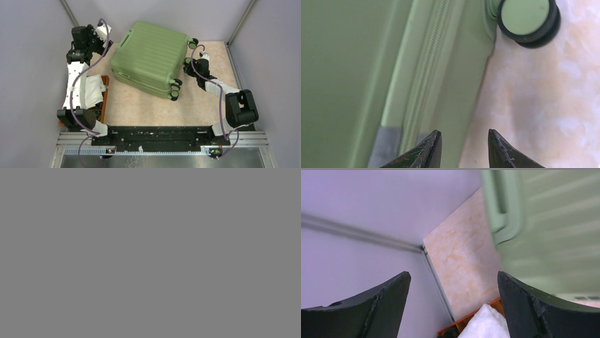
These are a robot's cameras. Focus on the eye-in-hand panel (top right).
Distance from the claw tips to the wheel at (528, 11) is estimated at 5.5 inches.
